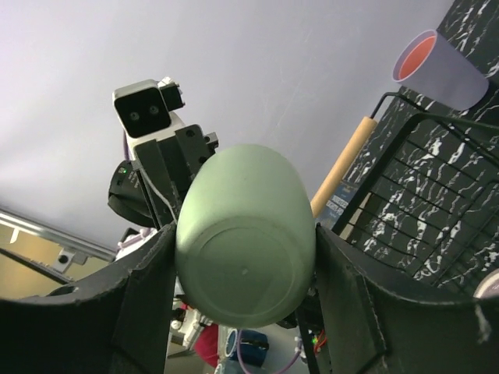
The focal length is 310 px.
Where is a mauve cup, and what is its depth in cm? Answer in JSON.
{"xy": [430, 68], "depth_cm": 44.6}
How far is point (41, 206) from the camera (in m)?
0.828
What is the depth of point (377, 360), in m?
0.072
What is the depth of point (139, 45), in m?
0.698
